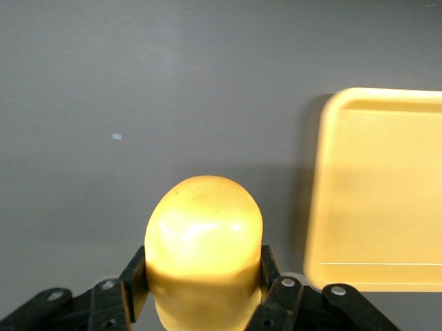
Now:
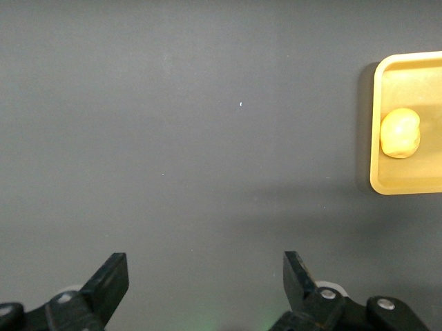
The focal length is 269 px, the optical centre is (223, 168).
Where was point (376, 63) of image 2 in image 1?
[329, 94]
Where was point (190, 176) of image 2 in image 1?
[33, 240]
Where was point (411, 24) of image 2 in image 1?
[382, 43]
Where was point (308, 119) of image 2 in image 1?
[221, 170]
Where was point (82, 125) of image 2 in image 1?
out of view
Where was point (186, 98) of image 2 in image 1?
[24, 119]
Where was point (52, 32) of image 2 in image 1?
out of view
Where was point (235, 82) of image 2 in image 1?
[107, 101]
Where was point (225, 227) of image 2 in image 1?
hidden
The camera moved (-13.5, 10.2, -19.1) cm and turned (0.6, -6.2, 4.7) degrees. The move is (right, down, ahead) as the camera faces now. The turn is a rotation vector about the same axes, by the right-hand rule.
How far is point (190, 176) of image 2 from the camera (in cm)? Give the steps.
Match in image 1: (33, 240)
Lens distortion: small
Corrected for the turn = (33, 240) rotated by (-0.6, 6.2, -4.7) degrees = (79, 252)
Parallax in x = 79 - 190 = -111 px
Pixels from centre = 79 - 223 = -144 px
Depth = (focal length × move right - pixels from centre × move ahead) / parallax = (269 × (-13.5) - (-144) × (-19.1)) / (-111) = (-3631.5 - 2750.4) / (-111) = -6381.9 / (-111) = 57.5 cm
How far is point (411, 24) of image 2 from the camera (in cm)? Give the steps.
Match in image 1: (382, 43)
Lens distortion: small
Corrected for the turn = (382, 43) rotated by (-0.6, 6.2, -4.7) degrees = (411, 23)
Parallax in y = 23 - 24 = -1 px, too small to triangulate
Estimated depth ≈ 49.2 cm
